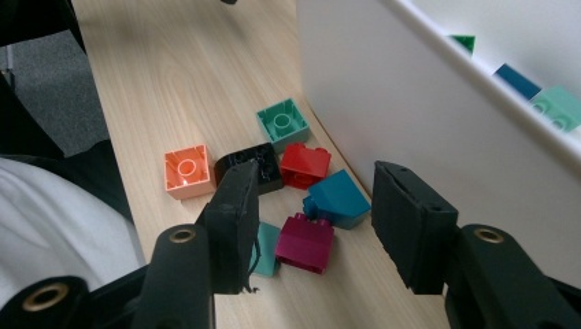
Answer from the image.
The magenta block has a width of three centimetres.
